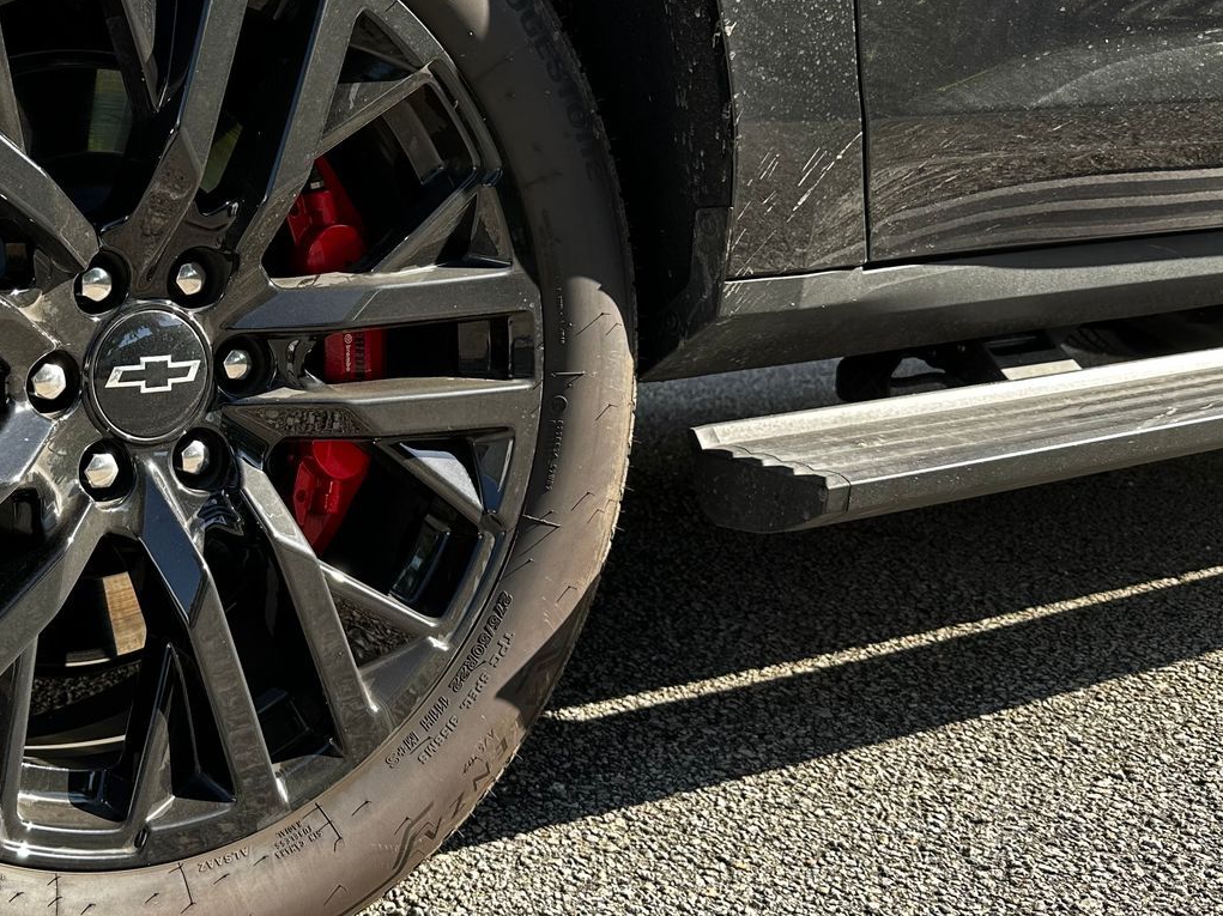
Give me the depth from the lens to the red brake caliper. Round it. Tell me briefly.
The depth is 1.7m.
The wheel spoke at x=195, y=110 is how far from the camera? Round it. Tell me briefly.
I'd estimate 1.5m.
